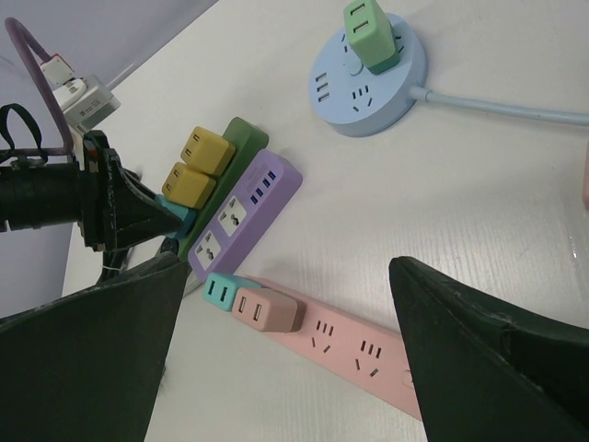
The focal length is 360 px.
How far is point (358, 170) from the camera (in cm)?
33.2
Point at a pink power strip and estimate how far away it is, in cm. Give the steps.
Pixel: (356, 349)
Edges: (323, 366), (352, 315)
Apparent size = √((352 - 323)² + (366 - 315)²) = 59 px
Real size ≈ 4.6 cm
Depth = focal length × real size / apparent size = 360 × 4.6 / 59 = 28.1 cm
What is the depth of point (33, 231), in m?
0.74
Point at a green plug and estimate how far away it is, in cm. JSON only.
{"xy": [369, 29], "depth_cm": 26.5}
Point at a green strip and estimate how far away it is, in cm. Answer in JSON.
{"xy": [248, 138], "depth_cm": 39.8}
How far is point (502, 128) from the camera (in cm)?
26.3
